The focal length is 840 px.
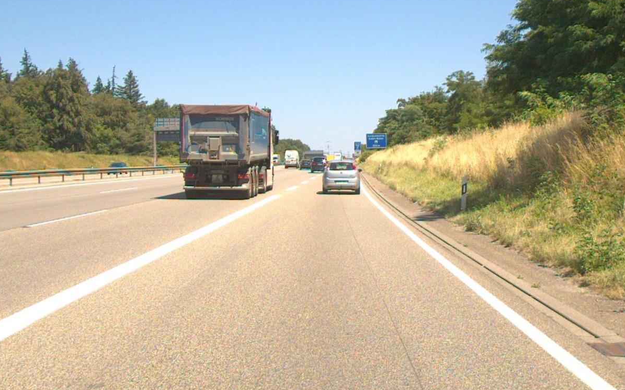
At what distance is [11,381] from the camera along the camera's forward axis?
19.1 feet

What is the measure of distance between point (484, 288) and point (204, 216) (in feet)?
42.1

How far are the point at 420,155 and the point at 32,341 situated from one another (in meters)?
49.6

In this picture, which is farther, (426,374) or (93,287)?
(93,287)

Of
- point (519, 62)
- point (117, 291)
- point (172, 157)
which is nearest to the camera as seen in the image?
point (117, 291)

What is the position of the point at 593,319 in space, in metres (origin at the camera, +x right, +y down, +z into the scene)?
(2.74, 1.16, 8.21)

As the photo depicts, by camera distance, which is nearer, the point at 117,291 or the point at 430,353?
the point at 430,353

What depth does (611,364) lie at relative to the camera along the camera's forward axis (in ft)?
21.3

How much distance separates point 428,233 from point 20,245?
317 inches

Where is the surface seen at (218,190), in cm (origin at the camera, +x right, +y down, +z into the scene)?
(-329, -15, 2979)

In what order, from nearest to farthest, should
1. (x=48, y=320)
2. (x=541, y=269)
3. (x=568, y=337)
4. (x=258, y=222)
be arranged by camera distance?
1. (x=568, y=337)
2. (x=48, y=320)
3. (x=541, y=269)
4. (x=258, y=222)

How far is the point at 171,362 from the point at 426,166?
4099 cm

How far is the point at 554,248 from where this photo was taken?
1231 centimetres

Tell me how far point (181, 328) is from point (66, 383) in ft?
6.38

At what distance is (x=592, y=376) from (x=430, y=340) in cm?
154

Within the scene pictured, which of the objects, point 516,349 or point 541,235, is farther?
point 541,235

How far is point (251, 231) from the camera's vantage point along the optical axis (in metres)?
17.7

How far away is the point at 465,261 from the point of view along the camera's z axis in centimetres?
1269

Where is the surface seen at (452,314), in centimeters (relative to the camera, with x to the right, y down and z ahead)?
(139, 113, 840)

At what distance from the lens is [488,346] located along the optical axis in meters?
6.89

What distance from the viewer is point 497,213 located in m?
19.3

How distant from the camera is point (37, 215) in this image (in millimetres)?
21636

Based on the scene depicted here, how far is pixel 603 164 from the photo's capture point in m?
15.7
